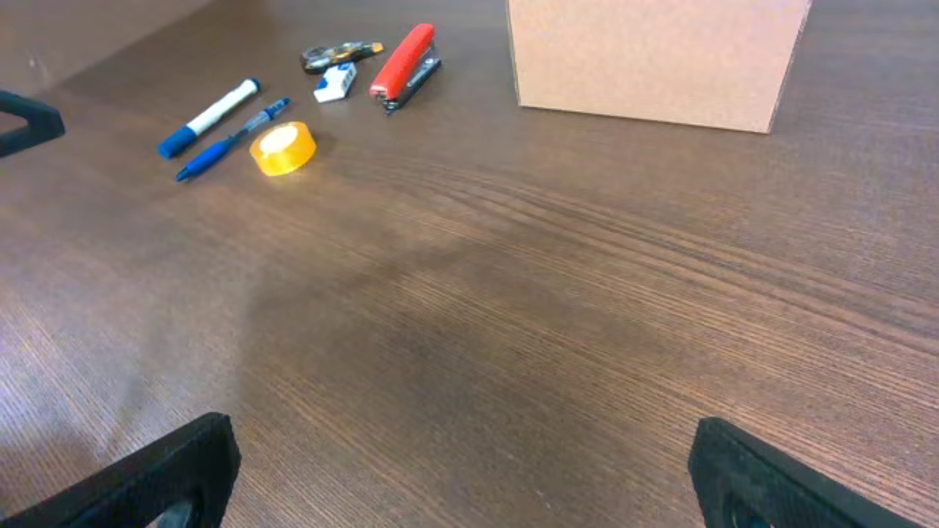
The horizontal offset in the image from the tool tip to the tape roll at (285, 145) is 0.16 meters to the left.
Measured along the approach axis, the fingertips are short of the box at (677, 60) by 0.28 meters.
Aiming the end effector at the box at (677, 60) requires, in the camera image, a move up.
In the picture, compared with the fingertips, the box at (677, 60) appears higher.
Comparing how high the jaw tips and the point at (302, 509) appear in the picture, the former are higher.
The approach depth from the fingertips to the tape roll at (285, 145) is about 0.35 meters.
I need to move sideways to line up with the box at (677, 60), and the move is 0.14 meters to the right.
